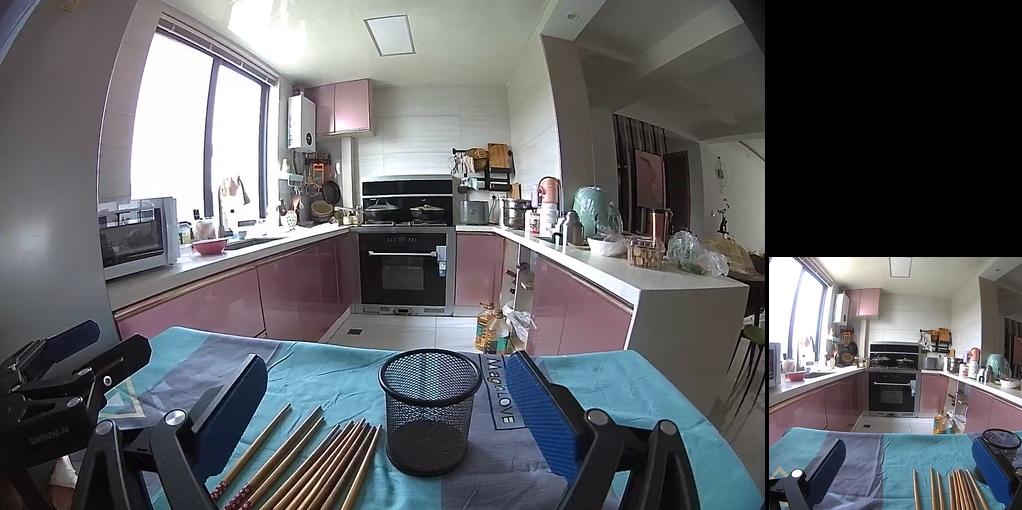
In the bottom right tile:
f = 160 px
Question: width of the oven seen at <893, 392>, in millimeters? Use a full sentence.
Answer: In reality, the oven seen at <893, 392> is 809 millimeters wide.

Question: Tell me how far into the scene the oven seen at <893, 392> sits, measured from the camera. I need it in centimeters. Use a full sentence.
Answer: The z-distance from the camera to the oven seen at <893, 392> is 248.6 centimeters.

